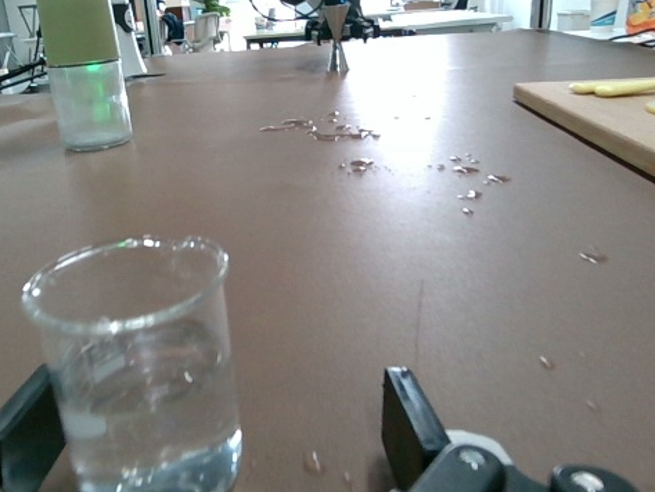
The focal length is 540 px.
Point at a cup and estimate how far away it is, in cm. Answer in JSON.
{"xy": [150, 398], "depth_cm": 12.1}
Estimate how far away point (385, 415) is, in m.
0.143
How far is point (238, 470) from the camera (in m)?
0.145
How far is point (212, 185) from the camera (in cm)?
39.1
